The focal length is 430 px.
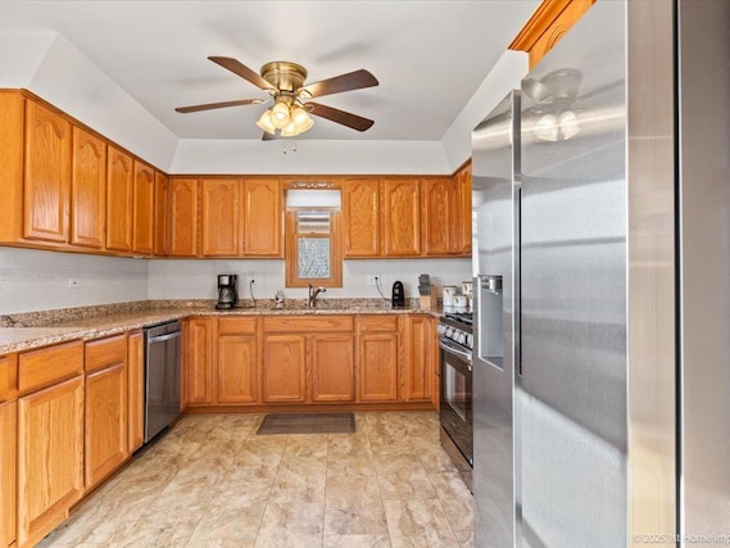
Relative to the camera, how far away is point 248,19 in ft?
7.45

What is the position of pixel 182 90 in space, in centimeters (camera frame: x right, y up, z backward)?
(-133, 133, -311)

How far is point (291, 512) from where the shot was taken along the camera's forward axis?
228cm

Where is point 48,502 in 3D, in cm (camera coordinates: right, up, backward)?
(-148, -106, -199)

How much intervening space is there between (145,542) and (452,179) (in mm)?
3762

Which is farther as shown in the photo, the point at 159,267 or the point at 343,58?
the point at 159,267

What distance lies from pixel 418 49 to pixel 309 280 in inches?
105

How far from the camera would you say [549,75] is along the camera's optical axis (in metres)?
1.20

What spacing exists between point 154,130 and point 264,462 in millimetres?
2897

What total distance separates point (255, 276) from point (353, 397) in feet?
5.38

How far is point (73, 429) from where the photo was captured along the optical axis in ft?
7.23

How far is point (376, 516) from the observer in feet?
7.35

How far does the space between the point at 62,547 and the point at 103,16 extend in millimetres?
2630

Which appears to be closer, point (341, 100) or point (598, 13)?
point (598, 13)

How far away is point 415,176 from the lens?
14.4ft

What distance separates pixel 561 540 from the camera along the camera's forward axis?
1.13 metres

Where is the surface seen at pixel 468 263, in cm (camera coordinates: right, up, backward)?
(110, 11, -459)

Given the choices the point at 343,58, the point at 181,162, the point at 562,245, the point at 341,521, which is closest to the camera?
the point at 562,245

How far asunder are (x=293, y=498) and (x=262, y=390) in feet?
5.38

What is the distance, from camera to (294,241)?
4.66 meters

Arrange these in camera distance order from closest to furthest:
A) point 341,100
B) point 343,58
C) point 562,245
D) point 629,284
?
point 629,284 → point 562,245 → point 343,58 → point 341,100

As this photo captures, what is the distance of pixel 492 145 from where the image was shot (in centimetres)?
158

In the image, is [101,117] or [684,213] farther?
[101,117]
